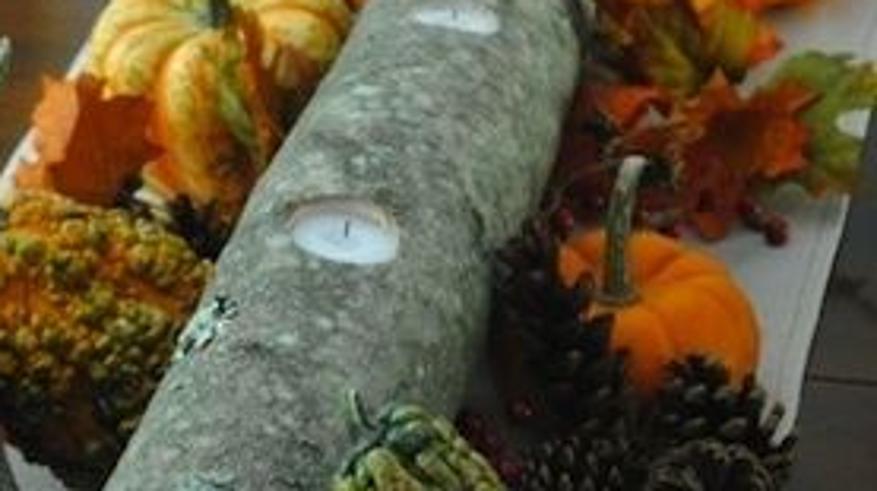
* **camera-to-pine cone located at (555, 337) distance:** 164 cm.
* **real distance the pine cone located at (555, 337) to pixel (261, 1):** 29 cm.
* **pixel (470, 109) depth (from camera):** 171 cm.
